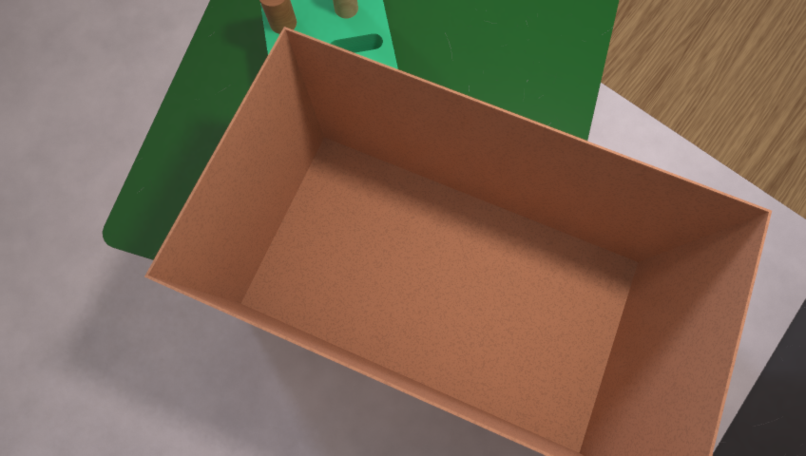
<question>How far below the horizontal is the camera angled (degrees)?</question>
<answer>76</answer>
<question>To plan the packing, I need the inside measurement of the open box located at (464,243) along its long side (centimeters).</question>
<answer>34</answer>
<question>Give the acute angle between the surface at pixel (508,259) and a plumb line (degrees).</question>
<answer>90</answer>
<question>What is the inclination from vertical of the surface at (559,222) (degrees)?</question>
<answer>0</answer>
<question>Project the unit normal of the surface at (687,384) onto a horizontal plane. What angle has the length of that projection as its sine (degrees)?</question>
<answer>90</answer>
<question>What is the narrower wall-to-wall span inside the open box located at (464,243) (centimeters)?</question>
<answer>19</answer>
